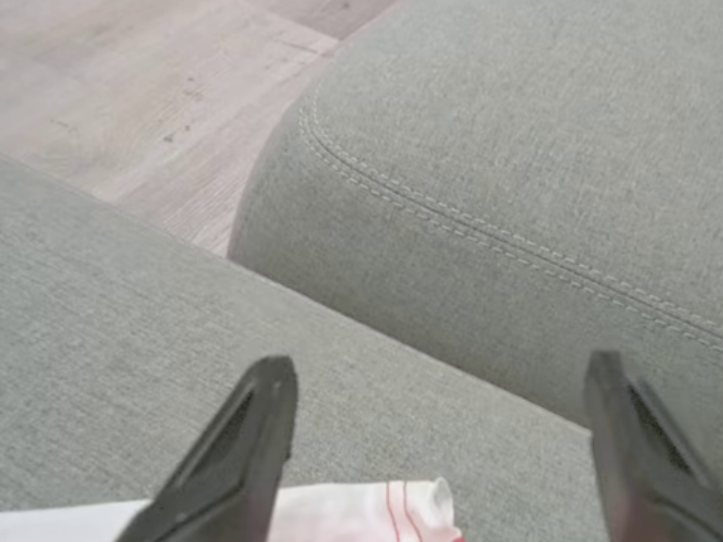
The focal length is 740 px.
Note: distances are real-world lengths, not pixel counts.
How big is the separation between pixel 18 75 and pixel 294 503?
0.922m

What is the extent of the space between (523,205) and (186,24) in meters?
0.867

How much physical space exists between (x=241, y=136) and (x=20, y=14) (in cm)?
39.7

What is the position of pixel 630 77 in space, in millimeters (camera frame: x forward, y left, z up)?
(386, -142, 102)

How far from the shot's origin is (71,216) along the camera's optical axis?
0.898 feet

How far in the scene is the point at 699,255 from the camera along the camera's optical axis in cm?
31.6

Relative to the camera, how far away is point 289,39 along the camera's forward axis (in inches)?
42.57

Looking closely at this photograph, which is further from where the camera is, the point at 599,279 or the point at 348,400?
the point at 599,279

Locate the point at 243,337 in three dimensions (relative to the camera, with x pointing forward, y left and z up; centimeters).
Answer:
(24.0, 3.7, -2.2)

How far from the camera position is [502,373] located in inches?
12.93

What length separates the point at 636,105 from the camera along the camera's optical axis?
0.370 meters

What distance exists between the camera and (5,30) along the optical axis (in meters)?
1.026

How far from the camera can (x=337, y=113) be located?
0.383 m

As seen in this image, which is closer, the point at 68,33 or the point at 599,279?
the point at 599,279

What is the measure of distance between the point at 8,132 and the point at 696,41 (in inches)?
29.46

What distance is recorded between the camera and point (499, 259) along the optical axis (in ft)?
1.093

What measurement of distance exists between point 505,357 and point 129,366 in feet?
0.561

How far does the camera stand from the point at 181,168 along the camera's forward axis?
0.862 m

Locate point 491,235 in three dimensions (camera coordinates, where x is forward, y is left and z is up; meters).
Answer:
(0.336, -0.060, 0.016)

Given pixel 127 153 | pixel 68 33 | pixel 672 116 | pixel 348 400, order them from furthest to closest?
pixel 68 33 > pixel 127 153 > pixel 672 116 > pixel 348 400

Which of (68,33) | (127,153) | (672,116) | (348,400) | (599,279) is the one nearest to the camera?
(348,400)

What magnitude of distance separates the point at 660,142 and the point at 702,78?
0.209ft

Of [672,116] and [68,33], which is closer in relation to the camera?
[672,116]
